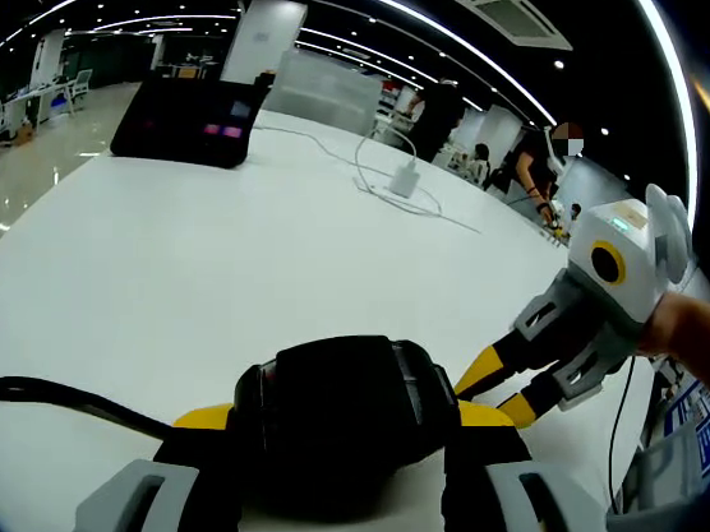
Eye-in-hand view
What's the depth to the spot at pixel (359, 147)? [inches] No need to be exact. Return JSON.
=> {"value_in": 29}
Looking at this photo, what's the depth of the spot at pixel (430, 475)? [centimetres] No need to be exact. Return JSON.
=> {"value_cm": 13}
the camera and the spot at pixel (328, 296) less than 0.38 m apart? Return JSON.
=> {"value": true}
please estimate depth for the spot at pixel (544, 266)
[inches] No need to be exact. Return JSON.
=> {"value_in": 25}
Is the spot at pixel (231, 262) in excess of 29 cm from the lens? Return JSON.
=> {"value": false}
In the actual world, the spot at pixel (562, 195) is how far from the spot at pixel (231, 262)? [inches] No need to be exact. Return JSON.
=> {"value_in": 261}
